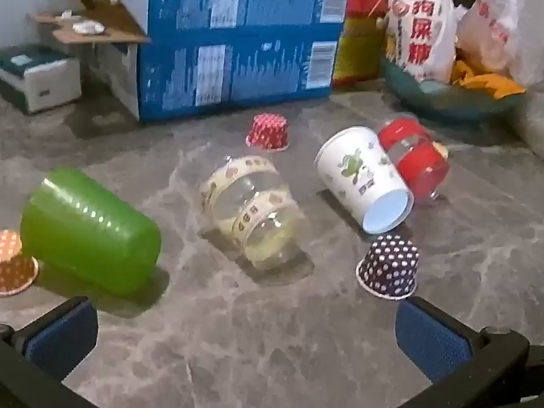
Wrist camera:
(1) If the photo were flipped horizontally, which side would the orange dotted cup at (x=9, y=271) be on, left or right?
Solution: right
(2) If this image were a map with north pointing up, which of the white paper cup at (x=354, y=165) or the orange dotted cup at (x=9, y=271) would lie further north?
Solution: the white paper cup
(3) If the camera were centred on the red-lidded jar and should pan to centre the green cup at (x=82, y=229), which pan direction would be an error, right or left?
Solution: right
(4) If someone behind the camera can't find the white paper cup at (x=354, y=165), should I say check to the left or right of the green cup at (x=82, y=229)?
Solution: right
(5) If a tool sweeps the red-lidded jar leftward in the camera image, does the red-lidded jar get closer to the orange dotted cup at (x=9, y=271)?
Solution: yes
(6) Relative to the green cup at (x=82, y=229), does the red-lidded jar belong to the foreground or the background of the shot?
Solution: the background
